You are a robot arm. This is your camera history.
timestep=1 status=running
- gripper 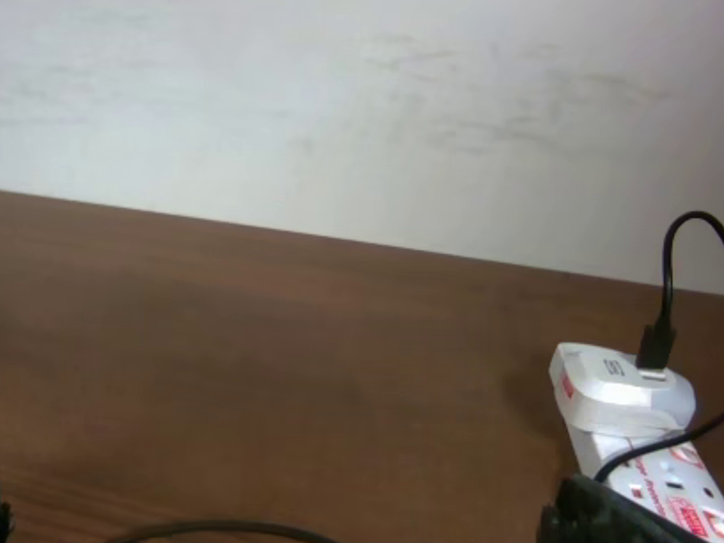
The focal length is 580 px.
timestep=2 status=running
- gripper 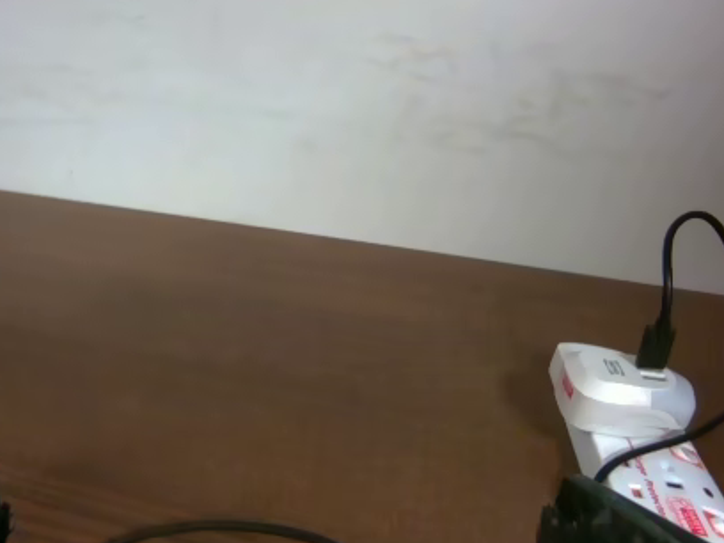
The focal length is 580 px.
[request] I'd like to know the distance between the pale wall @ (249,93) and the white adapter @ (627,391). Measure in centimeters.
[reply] 42.7
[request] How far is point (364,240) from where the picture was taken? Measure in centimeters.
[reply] 63.6
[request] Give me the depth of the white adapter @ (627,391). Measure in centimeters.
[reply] 35.1
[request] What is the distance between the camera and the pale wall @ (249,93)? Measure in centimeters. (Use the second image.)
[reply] 57.5
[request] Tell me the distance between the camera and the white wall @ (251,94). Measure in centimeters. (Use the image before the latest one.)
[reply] 57.6
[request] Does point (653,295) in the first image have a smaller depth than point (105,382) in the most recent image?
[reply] No
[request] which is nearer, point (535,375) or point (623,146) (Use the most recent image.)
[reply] point (535,375)
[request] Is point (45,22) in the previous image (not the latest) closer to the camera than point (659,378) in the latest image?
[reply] No
